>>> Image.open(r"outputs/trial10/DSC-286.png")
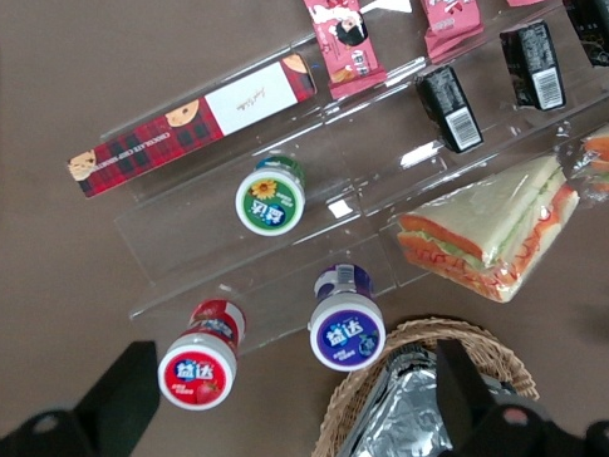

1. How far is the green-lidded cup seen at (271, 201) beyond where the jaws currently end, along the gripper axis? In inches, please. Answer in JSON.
{"answer_in": 9.3}
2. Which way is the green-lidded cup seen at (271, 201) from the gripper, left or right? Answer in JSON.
{"answer": "left"}
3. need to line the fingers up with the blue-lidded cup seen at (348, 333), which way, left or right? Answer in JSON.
{"answer": "right"}
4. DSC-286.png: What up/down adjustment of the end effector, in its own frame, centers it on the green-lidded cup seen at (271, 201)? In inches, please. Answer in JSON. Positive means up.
{"up_in": 0.2}
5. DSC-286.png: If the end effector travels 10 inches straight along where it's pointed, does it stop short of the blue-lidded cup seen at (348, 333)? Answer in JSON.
{"answer": false}
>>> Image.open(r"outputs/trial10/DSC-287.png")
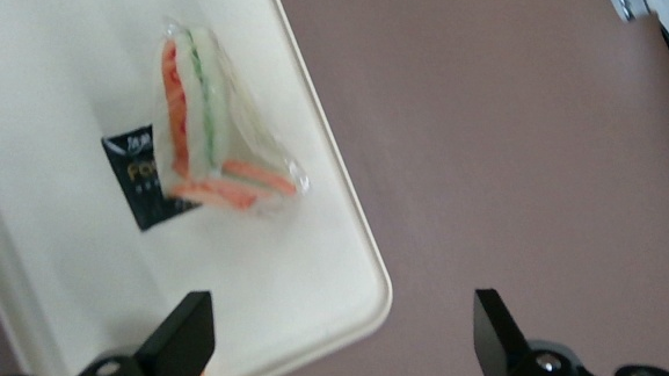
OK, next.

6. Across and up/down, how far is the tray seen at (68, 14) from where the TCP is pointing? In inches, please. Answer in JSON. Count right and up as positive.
{"right_in": -8.8, "up_in": 4.9}
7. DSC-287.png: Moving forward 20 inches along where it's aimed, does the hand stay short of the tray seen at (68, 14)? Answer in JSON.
{"answer": false}
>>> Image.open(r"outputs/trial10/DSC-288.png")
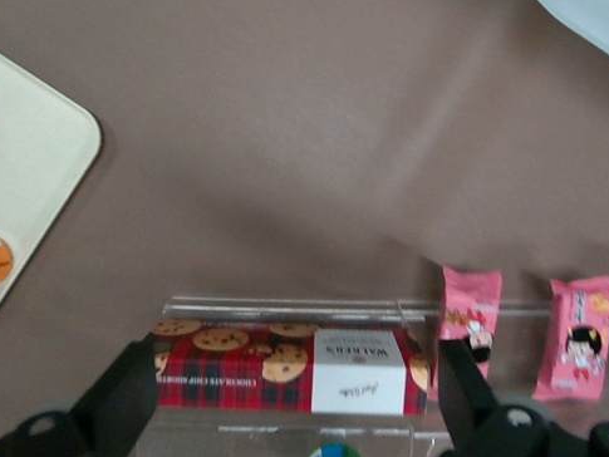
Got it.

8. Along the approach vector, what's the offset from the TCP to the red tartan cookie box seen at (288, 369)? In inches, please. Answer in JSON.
{"answer_in": 8.2}
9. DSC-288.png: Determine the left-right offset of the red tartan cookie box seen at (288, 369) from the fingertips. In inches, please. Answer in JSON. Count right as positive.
{"right_in": -1.0}
